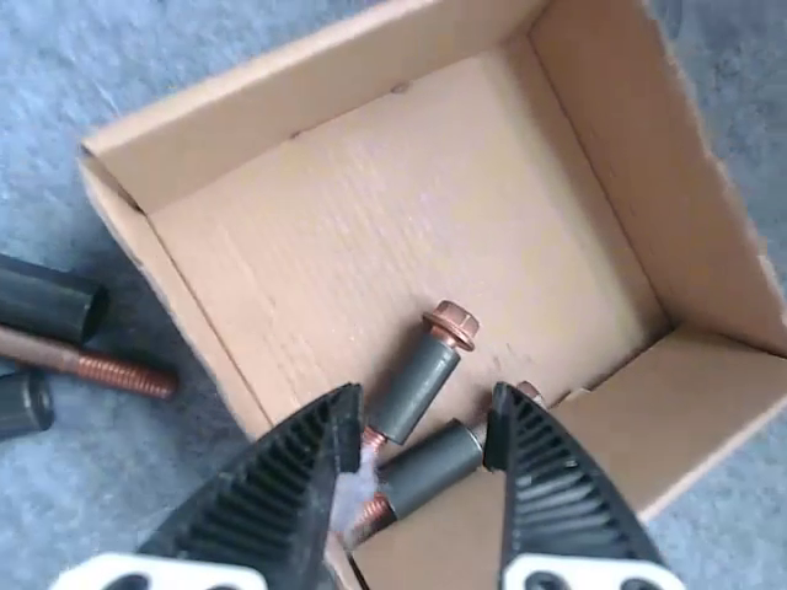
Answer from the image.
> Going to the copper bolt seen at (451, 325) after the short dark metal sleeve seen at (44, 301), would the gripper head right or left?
right
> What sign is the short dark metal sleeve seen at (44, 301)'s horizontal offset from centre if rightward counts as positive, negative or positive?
negative
